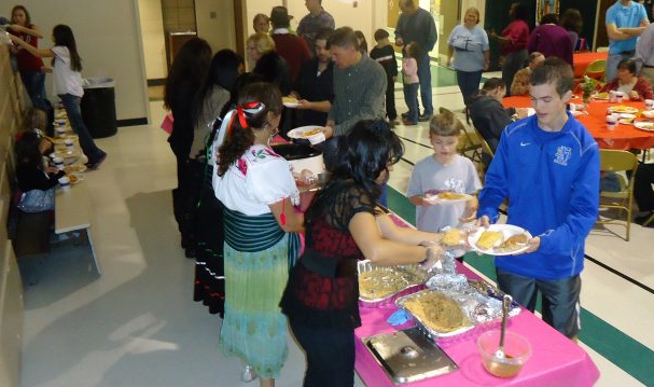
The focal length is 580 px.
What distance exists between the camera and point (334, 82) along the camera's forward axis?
14.9 ft

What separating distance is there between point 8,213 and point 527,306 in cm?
382

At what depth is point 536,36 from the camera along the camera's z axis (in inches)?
314

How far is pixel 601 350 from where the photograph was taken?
3.51 m

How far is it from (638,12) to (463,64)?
253cm

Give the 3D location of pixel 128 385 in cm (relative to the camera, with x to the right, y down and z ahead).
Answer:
(-115, 111, 348)

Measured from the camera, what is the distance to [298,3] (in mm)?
10015

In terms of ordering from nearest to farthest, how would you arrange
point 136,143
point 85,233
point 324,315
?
point 324,315
point 85,233
point 136,143

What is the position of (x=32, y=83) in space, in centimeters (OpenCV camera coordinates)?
(-393, -148, 798)

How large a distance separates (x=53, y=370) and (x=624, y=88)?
6237 millimetres

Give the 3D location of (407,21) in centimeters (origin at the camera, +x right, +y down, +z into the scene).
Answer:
(127, -270, 895)

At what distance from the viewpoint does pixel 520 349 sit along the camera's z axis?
221cm

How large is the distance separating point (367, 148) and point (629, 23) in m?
7.49

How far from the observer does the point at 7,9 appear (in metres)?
8.02

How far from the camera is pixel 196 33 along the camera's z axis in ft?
38.7

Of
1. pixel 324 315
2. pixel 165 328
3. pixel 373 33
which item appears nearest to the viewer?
pixel 324 315

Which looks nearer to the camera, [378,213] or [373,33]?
[378,213]

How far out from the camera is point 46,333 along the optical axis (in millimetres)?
3992

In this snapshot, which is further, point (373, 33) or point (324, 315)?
point (373, 33)

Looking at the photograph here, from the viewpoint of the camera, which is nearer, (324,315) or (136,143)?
(324,315)

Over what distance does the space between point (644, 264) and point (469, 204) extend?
85.6 inches

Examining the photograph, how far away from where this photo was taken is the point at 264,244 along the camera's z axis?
2861 millimetres

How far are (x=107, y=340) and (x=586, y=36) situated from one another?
42.5ft
